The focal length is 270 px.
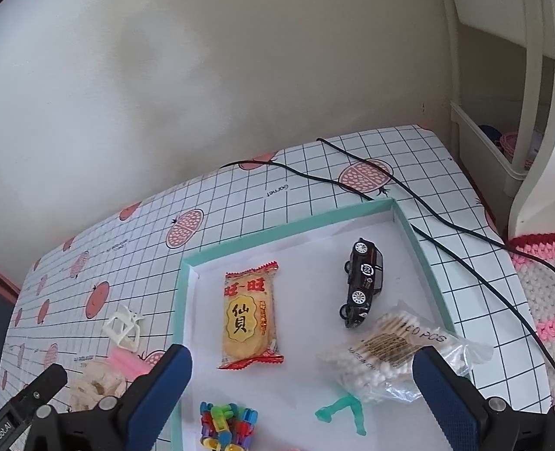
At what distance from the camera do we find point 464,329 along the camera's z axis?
0.534 ft

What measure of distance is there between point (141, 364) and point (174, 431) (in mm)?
88

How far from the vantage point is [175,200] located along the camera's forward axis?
440 mm

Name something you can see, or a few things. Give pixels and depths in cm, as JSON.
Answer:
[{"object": "scrunchie", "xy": [96, 386], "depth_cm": 21.7}, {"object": "tray", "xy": [185, 310], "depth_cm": 25.2}, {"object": "white clip", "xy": [124, 329], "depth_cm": 25.9}]

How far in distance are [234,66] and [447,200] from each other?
14.67 inches

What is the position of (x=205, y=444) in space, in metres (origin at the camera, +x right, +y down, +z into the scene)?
(-0.058, 0.155, 0.141)

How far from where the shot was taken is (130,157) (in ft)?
1.674

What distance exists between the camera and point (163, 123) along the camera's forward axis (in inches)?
18.06

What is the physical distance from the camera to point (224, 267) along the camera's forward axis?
0.943ft

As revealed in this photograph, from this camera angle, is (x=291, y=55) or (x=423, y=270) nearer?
(x=423, y=270)

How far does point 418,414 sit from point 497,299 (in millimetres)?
120

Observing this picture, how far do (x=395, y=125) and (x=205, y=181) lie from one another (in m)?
0.352

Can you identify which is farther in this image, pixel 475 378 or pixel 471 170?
pixel 471 170

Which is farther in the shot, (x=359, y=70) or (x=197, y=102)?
(x=197, y=102)

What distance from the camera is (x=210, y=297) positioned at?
269mm

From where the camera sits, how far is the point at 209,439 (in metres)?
0.142

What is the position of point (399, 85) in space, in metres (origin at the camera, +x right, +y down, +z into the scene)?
(0.199, -0.250, 0.380)

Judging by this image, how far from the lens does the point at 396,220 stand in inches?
9.51
